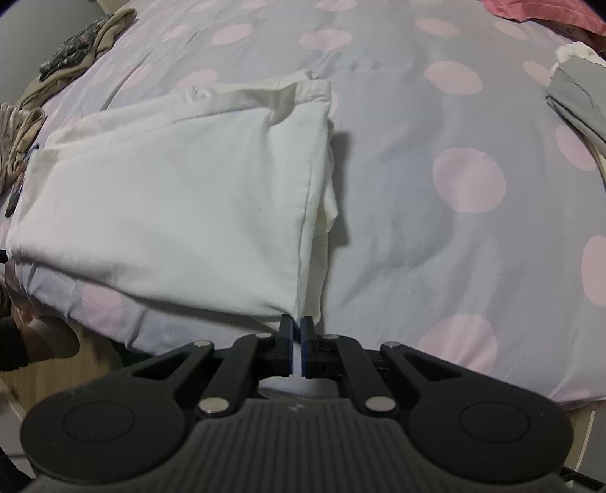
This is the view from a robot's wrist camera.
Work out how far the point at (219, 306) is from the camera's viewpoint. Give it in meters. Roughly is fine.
The point at (219, 306) sits about 0.19 m away.

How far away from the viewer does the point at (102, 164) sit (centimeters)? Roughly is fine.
Maybe 26 cm.

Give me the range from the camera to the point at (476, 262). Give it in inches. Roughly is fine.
7 in.

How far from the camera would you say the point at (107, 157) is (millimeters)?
257 mm from the camera.

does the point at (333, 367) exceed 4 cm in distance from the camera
Yes.

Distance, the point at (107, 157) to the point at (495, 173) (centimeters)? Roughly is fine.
It comes to 40 cm.

